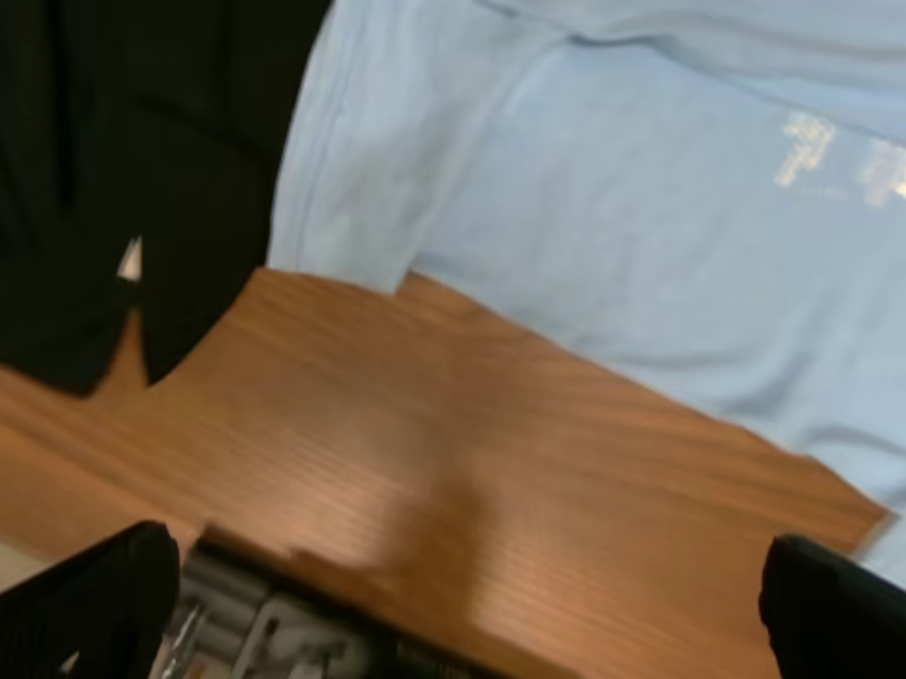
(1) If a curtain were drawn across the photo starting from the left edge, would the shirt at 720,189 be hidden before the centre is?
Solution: no
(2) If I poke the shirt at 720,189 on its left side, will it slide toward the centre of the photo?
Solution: no
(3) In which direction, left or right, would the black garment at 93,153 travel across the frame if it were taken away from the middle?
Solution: left
